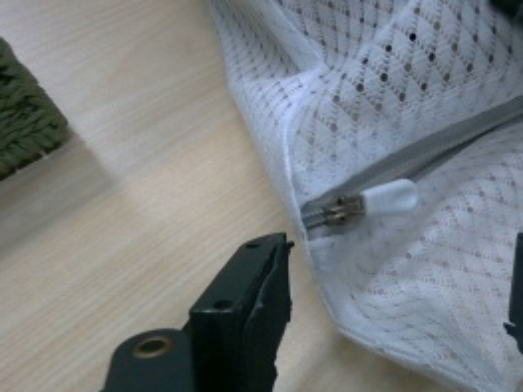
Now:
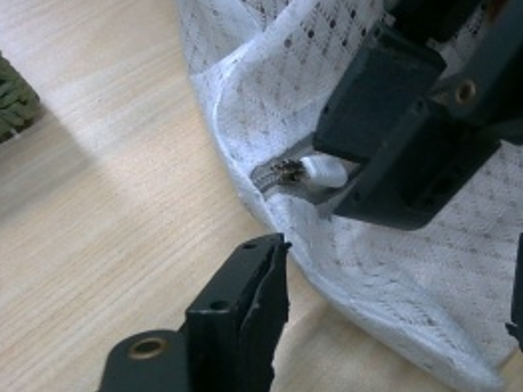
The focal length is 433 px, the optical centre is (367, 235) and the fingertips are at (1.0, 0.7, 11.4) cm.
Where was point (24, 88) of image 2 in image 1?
[56, 114]
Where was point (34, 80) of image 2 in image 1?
[63, 106]
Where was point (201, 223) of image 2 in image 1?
[217, 242]
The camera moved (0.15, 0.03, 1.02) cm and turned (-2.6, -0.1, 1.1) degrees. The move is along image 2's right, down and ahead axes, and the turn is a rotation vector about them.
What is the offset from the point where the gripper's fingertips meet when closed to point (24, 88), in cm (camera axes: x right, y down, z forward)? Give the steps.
In image 1: (56, 114)
Lens distortion: small
With the camera's turn undone = (56, 114) rotated by (2.6, 0.1, -1.1) degrees = (50, 99)
Shift in x = 50 − 24 = 26 px
Pixels from centre = 50 − 367 = -317 px
Depth = (focal length × move right − pixels from centre × move ahead) / shift = (433 × 0.15 − (-317) × 1.02) / 26 = (64.95 − (-323.34)) / 26 = 388.29 / 26 = 14.9 cm
Right of the camera = (x − centre x) × depth / focal length = (24 − 367) × 14.9 / 433 = -11.8 cm
Down from the camera = (y − centre y) × depth / focal length = (88 − 235) × 14.9 / 433 = -5.1 cm
Offset = (right, down, depth) − fingertips = (-11.8, -5.1, 14.9) − (1.0, 0.7, 11.4) = (-12.8, -5.8, 3.5) cm
Between the fingers? no
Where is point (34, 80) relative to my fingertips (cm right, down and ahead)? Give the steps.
In image 1: (63, 106)
Lens distortion: small
With the camera's turn undone = (63, 106) rotated by (2.6, 0.1, -1.1) degrees = (57, 90)
Shift in x = 57 − 34 = 23 px
Pixels from centre = 57 − 367 = -310 px
Depth = (focal length × move right − pixels from centre × move ahead) / shift = (433 × 0.15 − (-310) × 1.02) / 23 = (64.95 − (-316.2)) / 23 = 381.15 / 23 = 16.6 cm
Right of the camera = (x − centre x) × depth / focal length = (34 − 367) × 16.6 / 433 = -12.8 cm
Down from the camera = (y − centre y) × depth / focal length = (80 − 235) × 16.6 / 433 = -5.9 cm
Offset = (right, down, depth) − fingertips = (-12.8, -5.9, 16.6) − (1.0, 0.7, 11.4) = (-13.8, -6.6, 5.2) cm
Between the fingers? no
